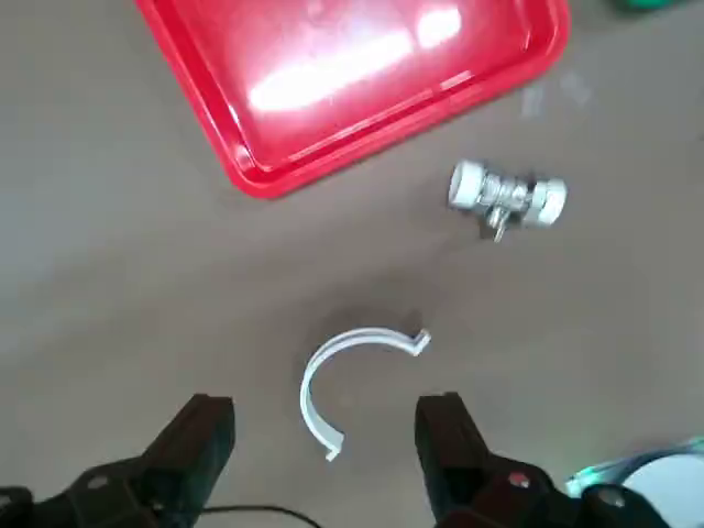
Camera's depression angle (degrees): 73
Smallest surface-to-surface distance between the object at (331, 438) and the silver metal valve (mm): 121
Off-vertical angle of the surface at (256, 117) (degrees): 89
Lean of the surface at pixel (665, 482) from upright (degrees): 89
